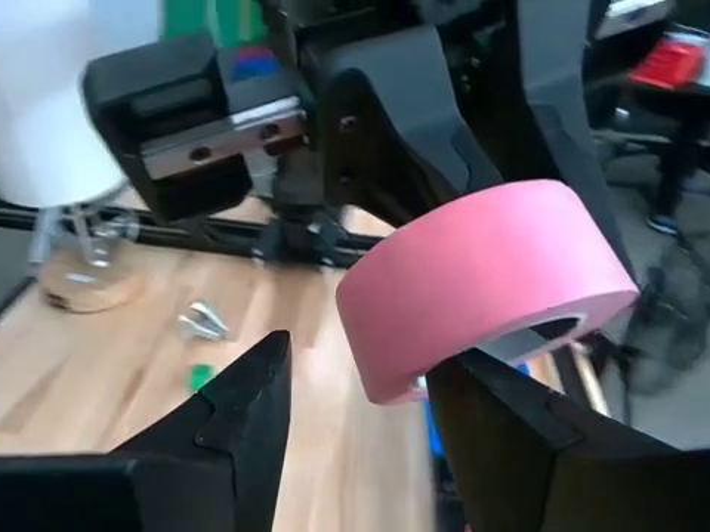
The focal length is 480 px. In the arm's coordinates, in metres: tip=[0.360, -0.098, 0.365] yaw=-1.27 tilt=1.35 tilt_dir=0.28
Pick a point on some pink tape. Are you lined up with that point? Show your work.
Pink tape: at (503, 265)
Spot straight below the gripper: (363, 346)
Error right in the image ≈ 0.023 m
Error up in the image ≈ -0.006 m (measured in the arm's xy plane; from this camera angle, the point appears above the landing spot)
Image right, in the arm's axes = (cos(yaw), sin(yaw)) = (cos(-1.27), sin(-1.27)) = (0.296, -0.955)
Image up, in the arm's axes = (-sin(yaw), cos(yaw)) = (0.955, 0.296)
Move = error right × image right + error up × image up = 0.023 × (0.296, -0.955) + (-0.006) × (0.955, 0.296) = (0.001, -0.024) m
Goal = tip + move = (0.360, -0.098) + (0.001, -0.024) = (0.361, -0.122) m
Length of the move = √(0.001² + (-0.024)²) = 0.024 m
Lined up (within 0.02 m)? 0.024 ≥ 0.02, so no
